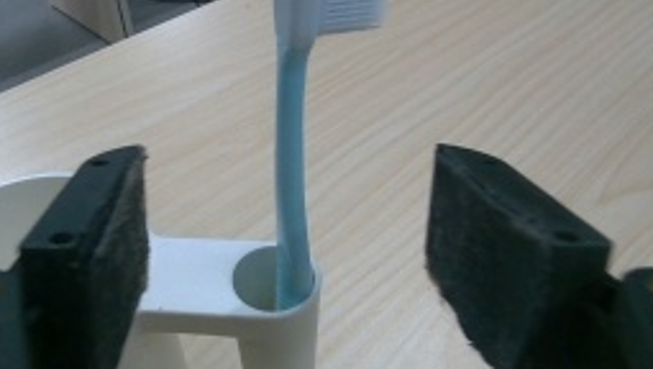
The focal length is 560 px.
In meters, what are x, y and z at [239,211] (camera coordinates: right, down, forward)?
(-0.045, 0.014, 0.281)

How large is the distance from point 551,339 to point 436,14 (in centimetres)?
40.1

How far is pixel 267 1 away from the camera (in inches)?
18.49

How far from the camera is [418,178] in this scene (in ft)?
0.991

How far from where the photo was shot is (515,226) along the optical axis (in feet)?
0.259

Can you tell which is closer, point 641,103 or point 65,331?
point 65,331

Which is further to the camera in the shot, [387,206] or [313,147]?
[313,147]

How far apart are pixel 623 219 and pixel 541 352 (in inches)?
9.18

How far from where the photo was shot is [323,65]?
1.273ft

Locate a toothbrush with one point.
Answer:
(318, 32)

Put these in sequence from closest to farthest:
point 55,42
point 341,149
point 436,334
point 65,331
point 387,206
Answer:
point 65,331
point 436,334
point 387,206
point 341,149
point 55,42

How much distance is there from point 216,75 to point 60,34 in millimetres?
1647

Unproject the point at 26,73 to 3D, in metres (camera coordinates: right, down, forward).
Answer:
(-0.907, -0.336, 1.550)

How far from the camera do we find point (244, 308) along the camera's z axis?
0.125 metres

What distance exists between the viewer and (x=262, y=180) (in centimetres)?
29.9

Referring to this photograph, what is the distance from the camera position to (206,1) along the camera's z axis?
179.2 centimetres

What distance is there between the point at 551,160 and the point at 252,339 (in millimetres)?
236

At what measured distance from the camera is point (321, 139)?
0.326m
